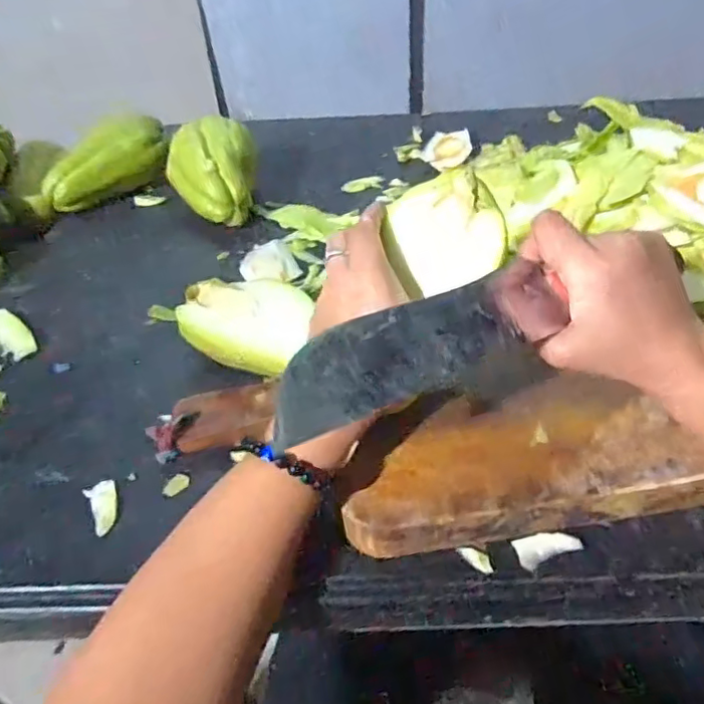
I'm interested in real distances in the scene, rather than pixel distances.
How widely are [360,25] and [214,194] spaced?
44.58 inches

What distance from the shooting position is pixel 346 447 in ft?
1.03

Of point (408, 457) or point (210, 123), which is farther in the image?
point (210, 123)

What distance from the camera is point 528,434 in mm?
355

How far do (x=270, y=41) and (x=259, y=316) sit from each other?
4.421ft

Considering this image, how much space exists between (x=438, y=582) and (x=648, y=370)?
0.528ft

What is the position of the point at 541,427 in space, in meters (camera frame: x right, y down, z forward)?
(0.116, 0.045, 0.358)

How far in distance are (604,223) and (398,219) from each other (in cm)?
24.7

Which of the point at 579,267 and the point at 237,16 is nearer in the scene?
the point at 579,267

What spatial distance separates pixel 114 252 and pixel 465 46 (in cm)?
121.5

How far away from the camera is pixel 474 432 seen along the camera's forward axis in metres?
0.36

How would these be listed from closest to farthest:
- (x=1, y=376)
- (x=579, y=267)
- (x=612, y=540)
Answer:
(x=579, y=267) < (x=612, y=540) < (x=1, y=376)

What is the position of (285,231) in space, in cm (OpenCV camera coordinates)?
(-7.1, -13.1, 62.5)

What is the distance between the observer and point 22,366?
0.49m

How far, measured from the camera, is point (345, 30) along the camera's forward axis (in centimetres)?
148.9

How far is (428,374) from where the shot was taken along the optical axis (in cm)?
26.9

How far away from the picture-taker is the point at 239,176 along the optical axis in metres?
0.62

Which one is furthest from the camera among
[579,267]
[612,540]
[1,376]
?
[1,376]

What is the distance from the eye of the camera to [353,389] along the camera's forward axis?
0.25 metres

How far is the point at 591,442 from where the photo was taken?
1.139ft

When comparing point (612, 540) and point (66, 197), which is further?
point (66, 197)

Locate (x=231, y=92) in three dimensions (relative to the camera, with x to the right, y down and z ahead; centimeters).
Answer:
(-33.3, -71.5, 157.0)

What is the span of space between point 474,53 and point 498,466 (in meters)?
1.44
